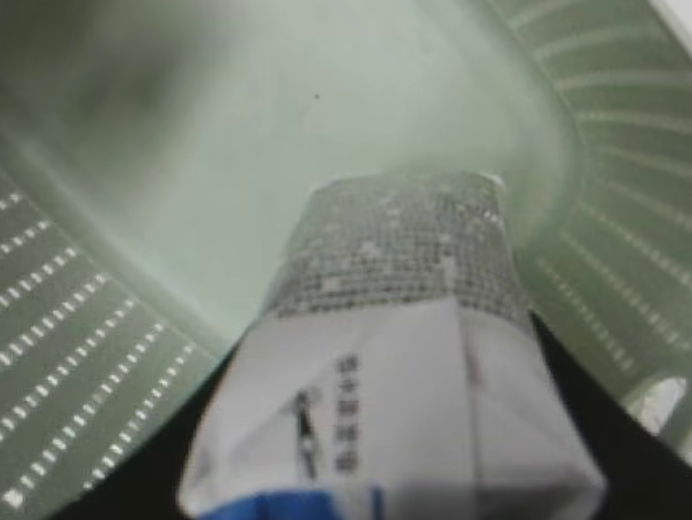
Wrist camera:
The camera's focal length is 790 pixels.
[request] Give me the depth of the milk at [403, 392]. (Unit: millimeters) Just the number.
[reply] 73
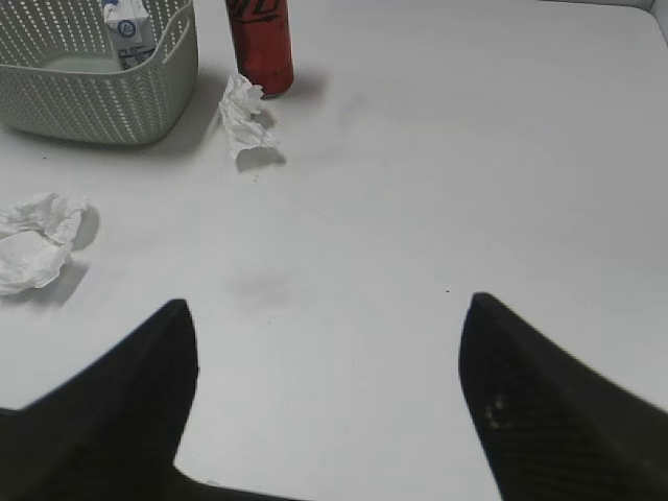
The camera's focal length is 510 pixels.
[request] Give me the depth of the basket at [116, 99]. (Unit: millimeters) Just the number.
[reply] 440
